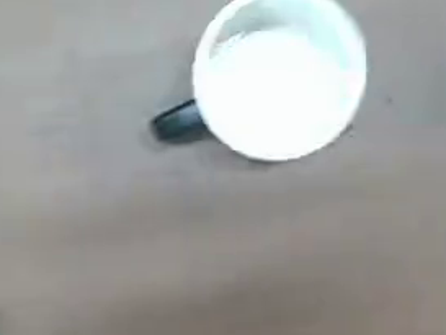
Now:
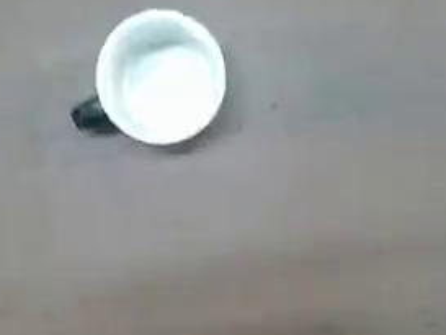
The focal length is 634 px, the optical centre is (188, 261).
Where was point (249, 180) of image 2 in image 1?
[363, 193]
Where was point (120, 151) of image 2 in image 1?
[210, 165]
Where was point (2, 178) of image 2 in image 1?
[54, 202]
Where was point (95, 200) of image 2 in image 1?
[173, 224]
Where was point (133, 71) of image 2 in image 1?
[223, 61]
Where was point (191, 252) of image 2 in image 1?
[293, 283]
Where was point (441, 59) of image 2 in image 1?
out of view
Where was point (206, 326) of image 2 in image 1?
out of view
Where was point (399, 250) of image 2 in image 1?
out of view
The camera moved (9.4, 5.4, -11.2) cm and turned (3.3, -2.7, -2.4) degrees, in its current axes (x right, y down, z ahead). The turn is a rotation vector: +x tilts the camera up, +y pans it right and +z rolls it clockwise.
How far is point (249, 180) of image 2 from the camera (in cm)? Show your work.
Match in image 1: (363, 193)
Lens distortion: small
Corrected for the turn = (363, 193) rotated by (-3.3, 2.7, 2.4) degrees = (397, 237)
Parallax in x = 397 − 249 = 148 px
Pixels from centre = 397 − 188 = 209 px
Depth = (focal length × move right − pixels from centre × move ahead) / parallax = (634 × 9.4 − 209 × (-11.2)) / 148 = (5959.6 − (-2340.8)) / 148 = 8300.4 / 148 = 56.1 cm
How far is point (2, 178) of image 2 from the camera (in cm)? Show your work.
Match in image 1: (54, 202)
Lens distortion: small
Corrected for the turn = (54, 202) rotated by (-3.3, 2.7, 2.4) degrees = (87, 234)
Parallax in x = 87 − 2 = 85 px
Pixels from centre = 87 − 188 = -101 px
Depth = (focal length × move right − pixels from centre × move ahead) / parallax = (634 × 9.4 − (-101) × (-11.2)) / 85 = (5959.6 − 1131.2) / 85 = 4828.4 / 85 = 56.8 cm
